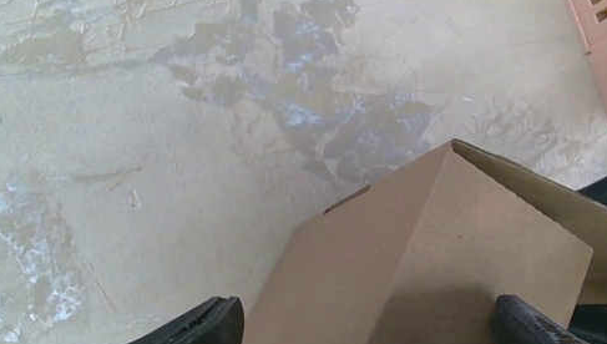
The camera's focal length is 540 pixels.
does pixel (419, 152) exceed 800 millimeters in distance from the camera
No
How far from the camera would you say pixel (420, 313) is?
134 millimeters
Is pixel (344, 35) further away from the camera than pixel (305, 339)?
Yes
